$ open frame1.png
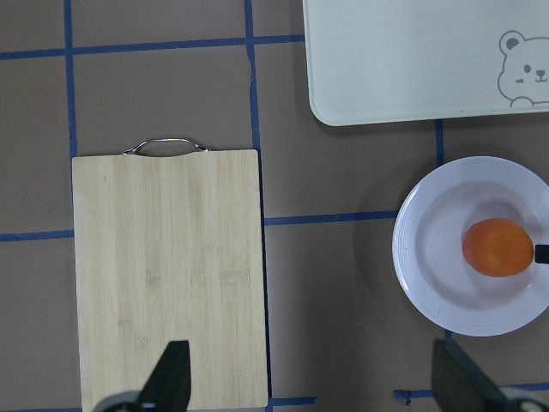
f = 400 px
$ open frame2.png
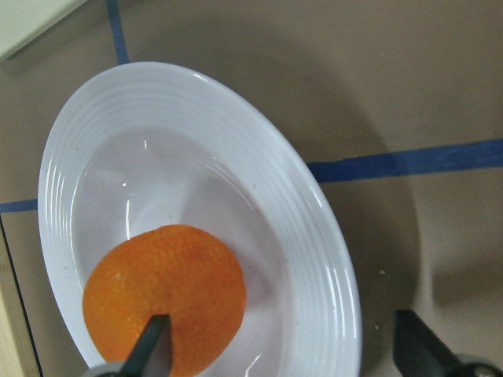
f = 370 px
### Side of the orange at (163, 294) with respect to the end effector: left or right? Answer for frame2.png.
The side of the gripper that the orange at (163, 294) is on is the left.

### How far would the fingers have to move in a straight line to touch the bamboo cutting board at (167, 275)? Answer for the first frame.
The gap from the gripper tips to the bamboo cutting board at (167, 275) is around 39.1 cm.

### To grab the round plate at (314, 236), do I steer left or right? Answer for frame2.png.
The round plate at (314, 236) is positioned to the gripper's right.

